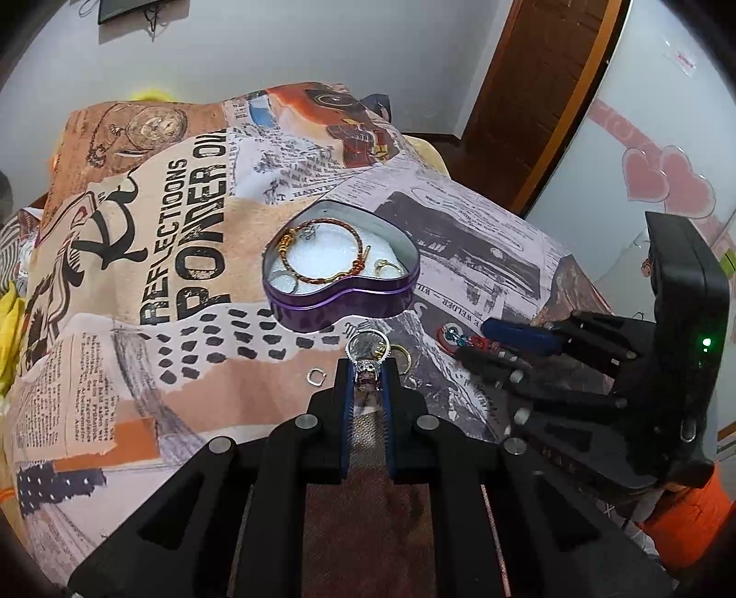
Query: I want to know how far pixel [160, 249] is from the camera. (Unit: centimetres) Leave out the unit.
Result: 18.5
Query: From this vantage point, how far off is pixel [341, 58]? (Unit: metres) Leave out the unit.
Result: 1.068
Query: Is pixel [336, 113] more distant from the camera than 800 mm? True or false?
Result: False
